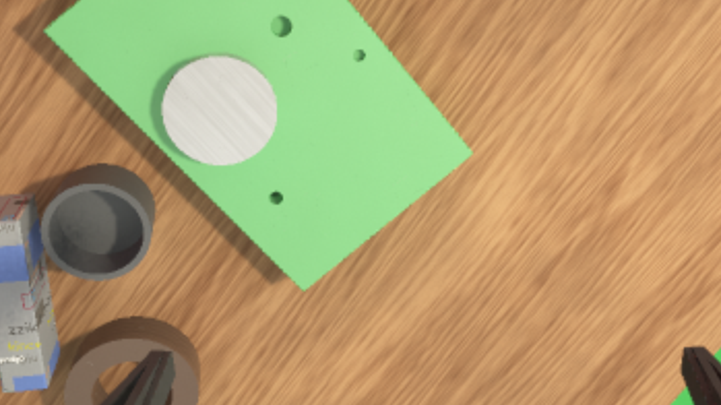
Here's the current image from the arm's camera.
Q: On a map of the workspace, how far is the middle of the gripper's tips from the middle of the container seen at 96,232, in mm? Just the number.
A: 101
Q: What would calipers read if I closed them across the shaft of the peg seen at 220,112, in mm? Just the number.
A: 41
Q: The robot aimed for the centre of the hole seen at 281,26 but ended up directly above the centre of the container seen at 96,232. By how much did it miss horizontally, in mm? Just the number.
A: 104
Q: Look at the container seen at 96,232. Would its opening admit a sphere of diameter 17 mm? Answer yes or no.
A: Yes.
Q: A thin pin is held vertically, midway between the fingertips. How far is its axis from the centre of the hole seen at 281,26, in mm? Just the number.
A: 35
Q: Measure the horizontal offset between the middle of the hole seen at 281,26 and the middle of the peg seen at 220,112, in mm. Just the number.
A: 38
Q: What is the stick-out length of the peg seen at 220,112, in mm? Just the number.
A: 8
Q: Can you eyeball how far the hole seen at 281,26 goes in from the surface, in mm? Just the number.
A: 5
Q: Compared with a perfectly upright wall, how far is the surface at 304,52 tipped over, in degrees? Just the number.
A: 90
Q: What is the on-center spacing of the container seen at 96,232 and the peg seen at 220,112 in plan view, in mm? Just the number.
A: 67
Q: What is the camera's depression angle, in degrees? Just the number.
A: 68
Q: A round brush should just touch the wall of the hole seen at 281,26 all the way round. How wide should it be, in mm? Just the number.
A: 8
